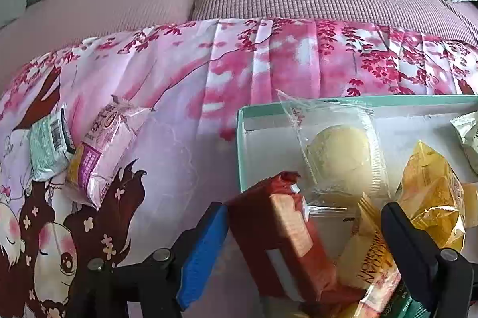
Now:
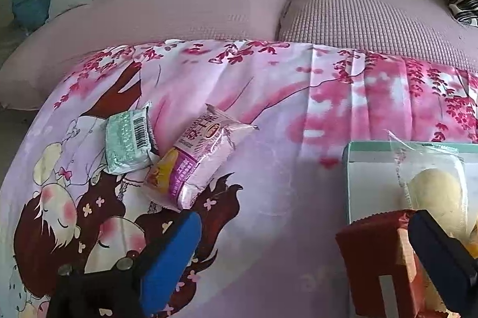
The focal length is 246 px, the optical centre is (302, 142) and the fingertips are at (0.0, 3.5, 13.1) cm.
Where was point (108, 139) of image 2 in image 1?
[32, 147]
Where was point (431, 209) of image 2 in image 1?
[334, 169]
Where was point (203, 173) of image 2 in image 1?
[107, 163]
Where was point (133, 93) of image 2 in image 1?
[54, 99]
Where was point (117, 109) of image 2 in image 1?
[41, 117]
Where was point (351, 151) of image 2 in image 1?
[245, 118]
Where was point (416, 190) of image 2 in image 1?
[314, 150]
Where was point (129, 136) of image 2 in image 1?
[48, 140]
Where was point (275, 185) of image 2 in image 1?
[176, 165]
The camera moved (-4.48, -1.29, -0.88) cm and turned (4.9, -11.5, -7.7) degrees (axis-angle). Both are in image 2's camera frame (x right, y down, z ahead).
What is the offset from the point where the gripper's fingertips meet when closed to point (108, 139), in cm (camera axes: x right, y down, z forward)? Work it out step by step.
In image 1: (32, 147)
Lens distortion: too large to triangulate
Depth by eye ≈ 18.7 cm
Right of the camera ≈ -19.2 cm
Down from the camera ≈ -0.2 cm
From the fingertips = (right, down, depth) - fingertips = (-19.2, -0.2, 18.7) - (0.0, 3.5, 13.1) = (-19.2, -3.7, 5.6) cm
Between the fingers? no
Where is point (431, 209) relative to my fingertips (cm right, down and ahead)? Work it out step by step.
In image 1: (334, 169)
Lens distortion: too large to triangulate
Depth by eye ≈ 15.0 cm
Right of the camera ≈ 8.9 cm
Down from the camera ≈ 4.7 cm
From the fingertips = (right, down, depth) - fingertips = (8.9, 4.7, 15.0) - (0.0, 3.5, 13.1) = (8.9, 1.2, 1.9) cm
Between the fingers? no
